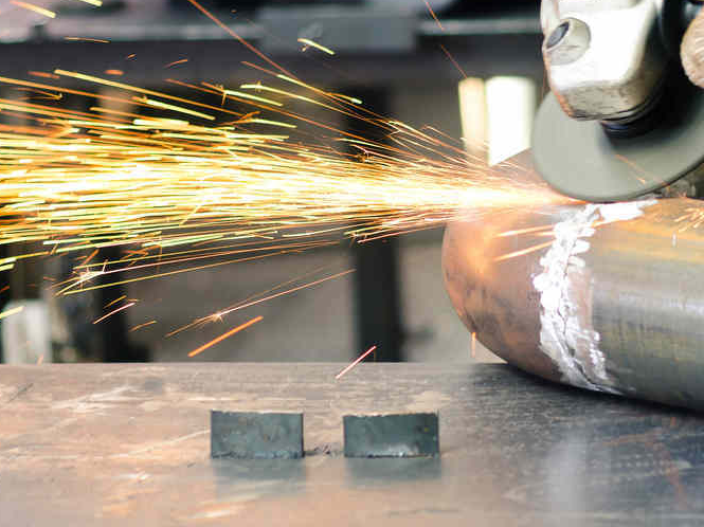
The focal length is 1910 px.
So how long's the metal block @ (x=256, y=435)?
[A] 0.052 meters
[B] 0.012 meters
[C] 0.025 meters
[A] 0.052 meters

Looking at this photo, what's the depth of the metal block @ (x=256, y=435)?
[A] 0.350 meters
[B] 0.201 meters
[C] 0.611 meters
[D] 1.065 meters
[D] 1.065 meters

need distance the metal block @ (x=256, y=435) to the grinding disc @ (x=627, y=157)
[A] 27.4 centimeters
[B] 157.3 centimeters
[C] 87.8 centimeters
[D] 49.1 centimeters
[A] 27.4 centimeters

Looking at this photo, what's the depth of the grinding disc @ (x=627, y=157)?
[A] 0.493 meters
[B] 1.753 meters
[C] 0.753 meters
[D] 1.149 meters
[D] 1.149 meters

